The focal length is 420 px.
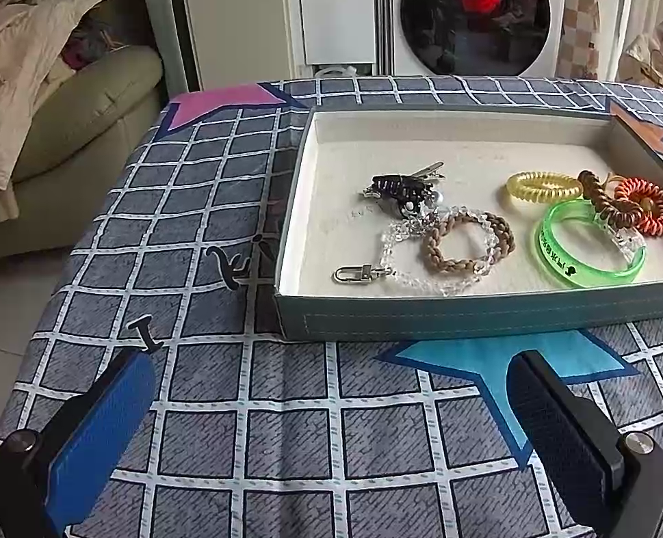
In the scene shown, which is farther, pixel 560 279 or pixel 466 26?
pixel 466 26

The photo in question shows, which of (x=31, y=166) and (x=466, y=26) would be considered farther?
(x=466, y=26)

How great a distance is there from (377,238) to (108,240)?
197 millimetres

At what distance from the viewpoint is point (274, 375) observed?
0.663ft

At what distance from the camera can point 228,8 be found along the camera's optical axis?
880mm

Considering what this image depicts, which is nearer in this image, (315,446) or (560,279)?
(315,446)

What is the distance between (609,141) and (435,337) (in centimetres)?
28.9

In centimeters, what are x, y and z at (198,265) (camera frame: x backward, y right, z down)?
(-26.3, -8.5, -0.1)

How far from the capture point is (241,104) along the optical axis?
1.449ft

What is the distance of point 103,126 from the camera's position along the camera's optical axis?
768 mm

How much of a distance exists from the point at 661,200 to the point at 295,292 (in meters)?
0.285

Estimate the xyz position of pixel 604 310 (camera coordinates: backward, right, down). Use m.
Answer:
(-0.191, 0.145, 0.025)

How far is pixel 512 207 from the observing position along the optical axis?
27.6 centimetres

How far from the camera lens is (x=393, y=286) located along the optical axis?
23.4cm

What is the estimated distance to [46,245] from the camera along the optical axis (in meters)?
0.951

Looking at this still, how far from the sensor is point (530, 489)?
150 millimetres

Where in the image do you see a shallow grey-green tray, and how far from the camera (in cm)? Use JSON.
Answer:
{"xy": [510, 310], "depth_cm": 18.9}

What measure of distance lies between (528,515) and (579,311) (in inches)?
4.13
